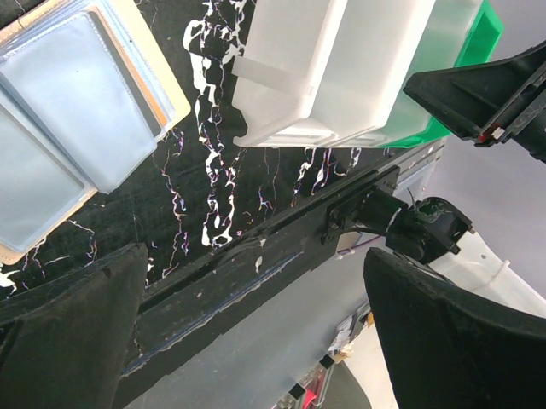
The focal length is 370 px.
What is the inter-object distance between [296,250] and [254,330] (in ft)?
0.443

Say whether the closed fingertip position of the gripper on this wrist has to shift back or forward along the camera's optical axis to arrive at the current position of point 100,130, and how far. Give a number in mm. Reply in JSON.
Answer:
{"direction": "forward", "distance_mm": 65}

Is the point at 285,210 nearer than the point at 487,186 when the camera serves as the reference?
Yes

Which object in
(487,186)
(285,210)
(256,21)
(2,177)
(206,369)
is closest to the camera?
(2,177)

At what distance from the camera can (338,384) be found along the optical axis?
0.997 metres

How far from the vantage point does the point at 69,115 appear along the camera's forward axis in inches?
7.79

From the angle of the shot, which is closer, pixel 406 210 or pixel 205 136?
pixel 205 136

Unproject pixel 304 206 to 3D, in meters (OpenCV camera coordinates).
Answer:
(0.039, 0.003, 0.474)

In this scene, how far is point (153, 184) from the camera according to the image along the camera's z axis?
282 millimetres

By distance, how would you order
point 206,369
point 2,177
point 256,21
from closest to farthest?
1. point 2,177
2. point 256,21
3. point 206,369

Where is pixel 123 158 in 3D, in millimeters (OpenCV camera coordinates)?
(-96, -30, 233)

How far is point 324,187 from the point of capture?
49.0 cm

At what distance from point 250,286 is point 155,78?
0.302m

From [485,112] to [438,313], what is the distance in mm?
284

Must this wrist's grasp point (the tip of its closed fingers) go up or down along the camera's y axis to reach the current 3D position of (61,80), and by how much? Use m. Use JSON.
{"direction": "up", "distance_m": 0.084}

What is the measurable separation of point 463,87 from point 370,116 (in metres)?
0.079

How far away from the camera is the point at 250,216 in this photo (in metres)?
0.398

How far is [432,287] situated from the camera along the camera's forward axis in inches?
3.86

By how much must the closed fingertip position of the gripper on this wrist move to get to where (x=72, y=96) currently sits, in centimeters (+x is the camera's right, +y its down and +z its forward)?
(-10.1, -7.8, 4.6)

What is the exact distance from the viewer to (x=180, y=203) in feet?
1.024

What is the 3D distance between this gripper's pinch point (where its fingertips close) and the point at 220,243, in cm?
23.7

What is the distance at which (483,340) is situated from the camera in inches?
2.85

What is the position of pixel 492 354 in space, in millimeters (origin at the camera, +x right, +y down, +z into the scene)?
(41, 28, 69)

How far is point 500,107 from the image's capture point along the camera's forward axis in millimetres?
307

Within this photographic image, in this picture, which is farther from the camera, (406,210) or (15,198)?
(406,210)

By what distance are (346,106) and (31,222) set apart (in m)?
0.267

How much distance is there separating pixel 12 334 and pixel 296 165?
0.365 metres
